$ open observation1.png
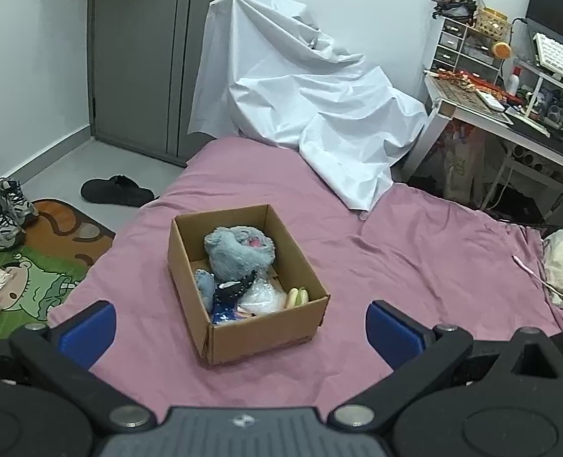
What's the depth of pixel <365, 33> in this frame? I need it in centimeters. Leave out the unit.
113.3

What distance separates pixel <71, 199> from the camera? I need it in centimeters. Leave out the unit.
131.5

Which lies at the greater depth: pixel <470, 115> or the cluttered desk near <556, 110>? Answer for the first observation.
cluttered desk near <556, 110>

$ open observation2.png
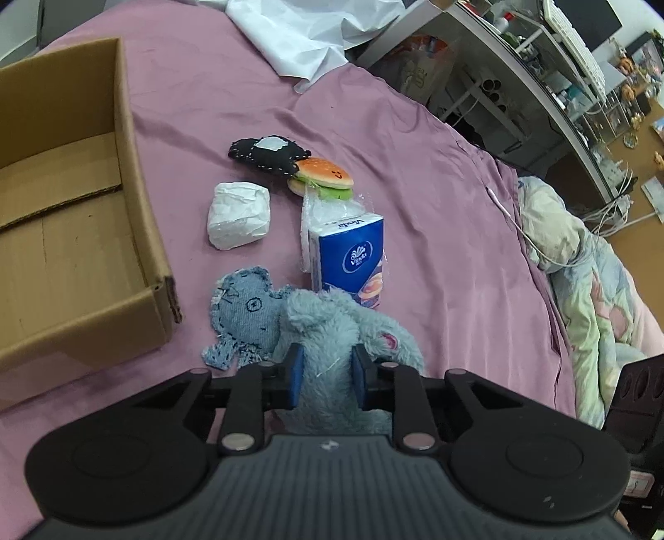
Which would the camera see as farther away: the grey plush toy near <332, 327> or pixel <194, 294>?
pixel <194, 294>

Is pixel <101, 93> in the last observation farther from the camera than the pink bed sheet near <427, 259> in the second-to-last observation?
No

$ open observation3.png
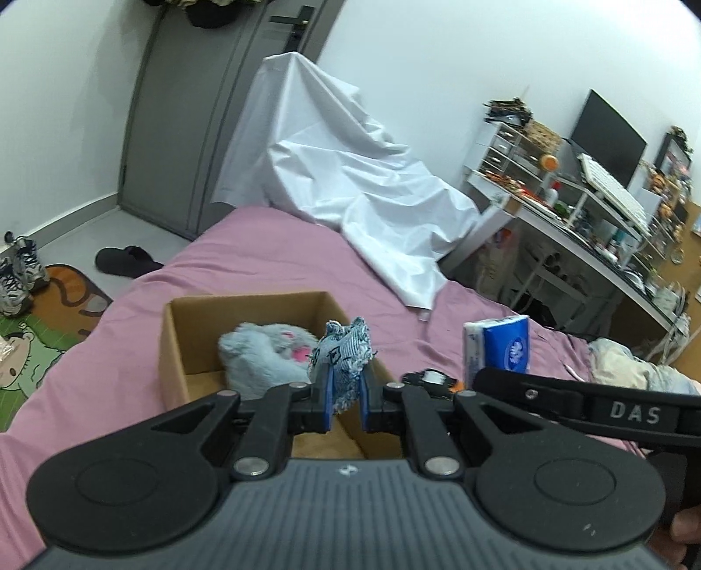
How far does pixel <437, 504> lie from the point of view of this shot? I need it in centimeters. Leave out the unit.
4.7

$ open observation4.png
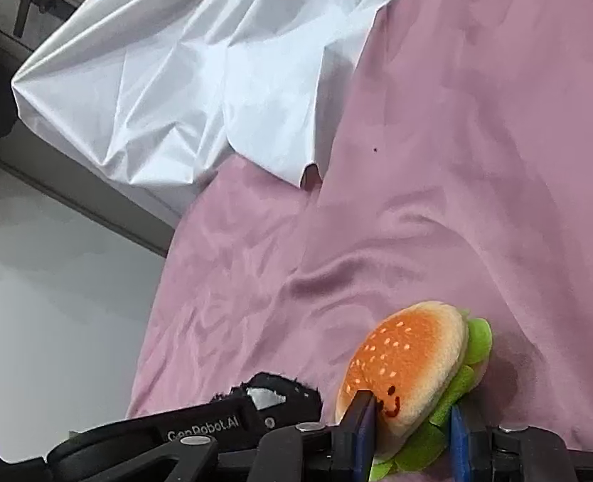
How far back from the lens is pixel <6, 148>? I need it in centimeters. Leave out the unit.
144.0

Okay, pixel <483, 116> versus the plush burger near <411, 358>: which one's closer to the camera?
plush burger near <411, 358>

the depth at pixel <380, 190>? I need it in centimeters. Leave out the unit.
29.4

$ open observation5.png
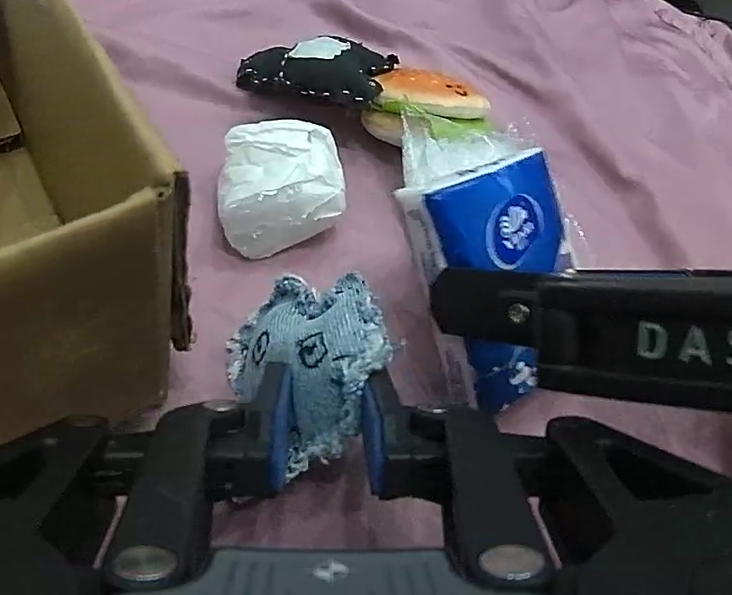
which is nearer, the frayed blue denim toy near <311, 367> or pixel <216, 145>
frayed blue denim toy near <311, 367>

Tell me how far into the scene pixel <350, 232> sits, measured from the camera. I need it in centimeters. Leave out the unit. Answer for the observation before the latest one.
29.8

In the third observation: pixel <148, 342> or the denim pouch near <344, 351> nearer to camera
denim pouch near <344, 351>

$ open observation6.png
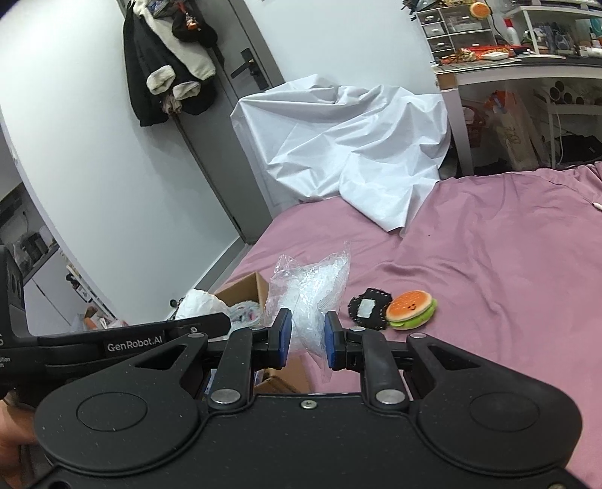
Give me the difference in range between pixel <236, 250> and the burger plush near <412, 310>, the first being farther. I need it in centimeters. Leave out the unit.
147.2

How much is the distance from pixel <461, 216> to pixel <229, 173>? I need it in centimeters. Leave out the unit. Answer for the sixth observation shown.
134.9

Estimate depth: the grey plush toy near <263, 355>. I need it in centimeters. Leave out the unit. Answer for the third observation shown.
25.1

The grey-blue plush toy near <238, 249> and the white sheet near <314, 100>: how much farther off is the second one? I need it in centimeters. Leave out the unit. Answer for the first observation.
47.5

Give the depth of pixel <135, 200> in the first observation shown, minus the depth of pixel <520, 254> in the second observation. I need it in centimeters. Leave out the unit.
89.2

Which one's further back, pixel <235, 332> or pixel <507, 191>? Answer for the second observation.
pixel <507, 191>

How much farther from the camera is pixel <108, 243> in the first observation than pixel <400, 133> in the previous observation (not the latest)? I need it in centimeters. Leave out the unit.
94.4

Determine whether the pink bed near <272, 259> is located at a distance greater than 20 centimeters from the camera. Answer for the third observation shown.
Yes

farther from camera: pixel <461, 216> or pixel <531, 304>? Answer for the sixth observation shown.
pixel <461, 216>

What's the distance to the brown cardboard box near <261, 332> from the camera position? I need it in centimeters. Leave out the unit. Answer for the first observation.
44.1

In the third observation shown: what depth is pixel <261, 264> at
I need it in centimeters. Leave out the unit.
47.0

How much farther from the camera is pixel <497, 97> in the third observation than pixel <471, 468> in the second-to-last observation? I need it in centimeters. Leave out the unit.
76.3

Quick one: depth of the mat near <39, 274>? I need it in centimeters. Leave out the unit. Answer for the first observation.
101.2

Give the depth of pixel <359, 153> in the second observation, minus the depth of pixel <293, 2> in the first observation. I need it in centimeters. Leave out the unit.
-75.3

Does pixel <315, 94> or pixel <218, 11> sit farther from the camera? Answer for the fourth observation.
pixel <218, 11>

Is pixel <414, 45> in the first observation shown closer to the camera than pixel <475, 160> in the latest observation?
No

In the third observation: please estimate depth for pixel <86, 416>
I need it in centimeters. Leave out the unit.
19.0

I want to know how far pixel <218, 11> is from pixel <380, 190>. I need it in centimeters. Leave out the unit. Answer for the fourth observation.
52.5

